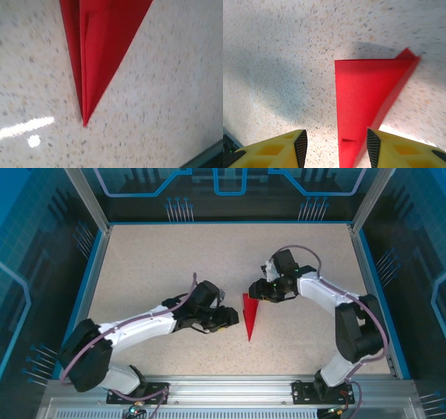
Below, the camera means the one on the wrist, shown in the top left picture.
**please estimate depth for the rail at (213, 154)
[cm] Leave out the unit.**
42.5

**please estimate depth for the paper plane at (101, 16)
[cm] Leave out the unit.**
19.4

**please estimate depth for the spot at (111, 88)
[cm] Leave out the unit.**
22.7

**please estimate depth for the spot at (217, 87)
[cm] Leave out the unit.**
37.6

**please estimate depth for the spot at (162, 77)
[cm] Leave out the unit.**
27.5

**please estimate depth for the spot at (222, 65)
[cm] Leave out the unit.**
37.1

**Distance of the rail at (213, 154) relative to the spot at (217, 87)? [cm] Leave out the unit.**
12.6

